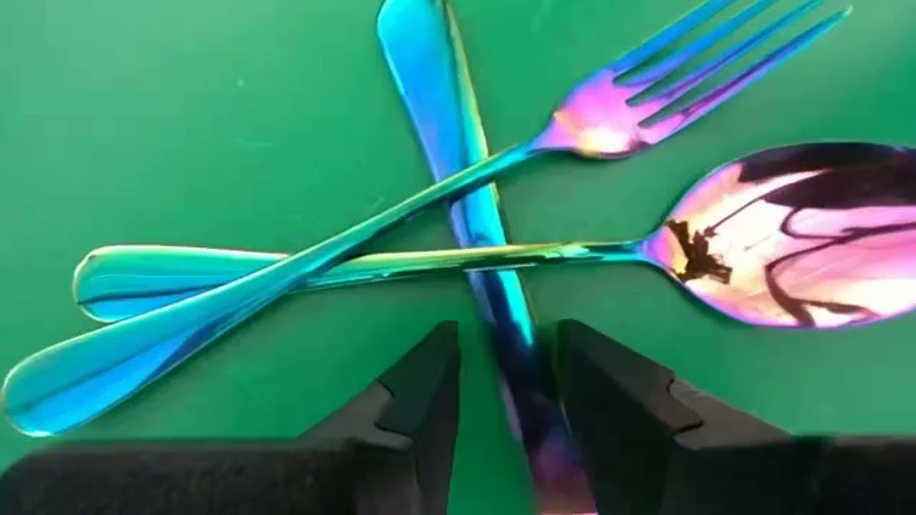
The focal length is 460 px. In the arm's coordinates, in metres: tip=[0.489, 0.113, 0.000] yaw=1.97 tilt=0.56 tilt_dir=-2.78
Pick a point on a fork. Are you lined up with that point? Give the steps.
Fork: pixel (431, 193)
Going straight down, the gripper lands at: (506, 337)
Error right in the picture ≈ -0.017 m
Error up in the picture ≈ 0.031 m
Picture right, in the arm's axes = (cos(yaw), sin(yaw)) = (cos(1.97), sin(1.97)) = (-0.389, 0.921)
Picture up, in the arm's axes = (-sin(yaw), cos(yaw)) = (-0.921, -0.389)
Move = error right × picture right + error up × picture up = -0.017 × (-0.389, 0.921) + 0.031 × (-0.921, -0.389) = (-0.022, -0.028) m
Goal = tip + move = (0.489, 0.113) + (-0.022, -0.028) = (0.467, 0.085) m
Distance to move = √((-0.022)² + (-0.028)²) = 0.036 m
Lined up (within 0.02 m)? 0.036 ≥ 0.02, so no
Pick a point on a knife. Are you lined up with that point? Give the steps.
Knife: pixel (465, 215)
Going straight down, the gripper lands at: (506, 337)
Error right in the picture ≈ -0.009 m
Error up in the picture ≈ 0.027 m
Picture right, in the arm's axes = (cos(yaw), sin(yaw)) = (cos(1.97), sin(1.97)) = (-0.389, 0.921)
Picture up, in the arm's axes = (-sin(yaw), cos(yaw)) = (-0.921, -0.389)
Move = error right × picture right + error up × picture up = -0.009 × (-0.389, 0.921) + 0.027 × (-0.921, -0.389) = (-0.021, -0.019) m
Goal = tip + move = (0.489, 0.113) + (-0.021, -0.019) = (0.468, 0.094) m
Distance to move = √((-0.021)² + (-0.019)²) = 0.028 m
Lined up (within 0.02 m)? 0.028 ≥ 0.02, so no
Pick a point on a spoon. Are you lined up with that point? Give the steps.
Spoon: pixel (802, 231)
Going straight down, the gripper lands at: (506, 337)
Error right in the picture ≈ 0.064 m
Error up in the picture ≈ 0.022 m
Picture right, in the arm's axes = (cos(yaw), sin(yaw)) = (cos(1.97), sin(1.97)) = (-0.389, 0.921)
Picture up, in the arm's axes = (-sin(yaw), cos(yaw)) = (-0.921, -0.389)
Move = error right × picture right + error up × picture up = 0.064 × (-0.389, 0.921) + 0.022 × (-0.921, -0.389) = (-0.045, 0.050) m
Goal = tip + move = (0.489, 0.113) + (-0.045, 0.050) = (0.444, 0.163) m
Distance to move = √((-0.045)² + 0.050²) = 0.067 m
Lined up (within 0.02 m)? 0.067 ≥ 0.02, so no
